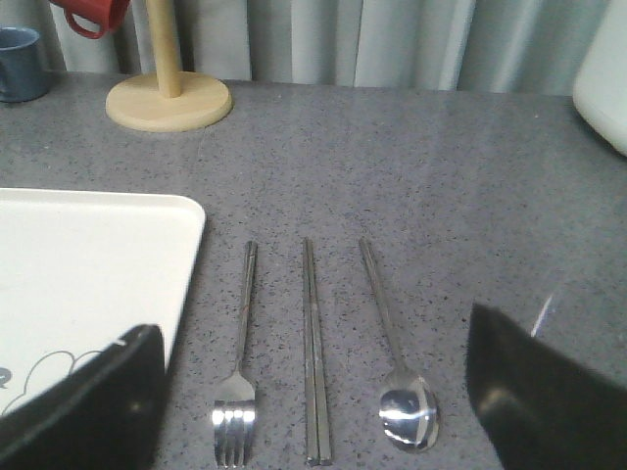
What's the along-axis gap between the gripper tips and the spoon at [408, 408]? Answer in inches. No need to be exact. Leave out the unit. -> 6
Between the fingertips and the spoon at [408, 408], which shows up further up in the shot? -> The fingertips.
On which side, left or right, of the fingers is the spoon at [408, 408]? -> right
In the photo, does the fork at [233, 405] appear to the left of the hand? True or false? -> True.
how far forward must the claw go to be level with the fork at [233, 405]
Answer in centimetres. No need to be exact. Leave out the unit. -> 13
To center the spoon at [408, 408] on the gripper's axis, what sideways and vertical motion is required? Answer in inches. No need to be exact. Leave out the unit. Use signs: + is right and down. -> (2, 6)
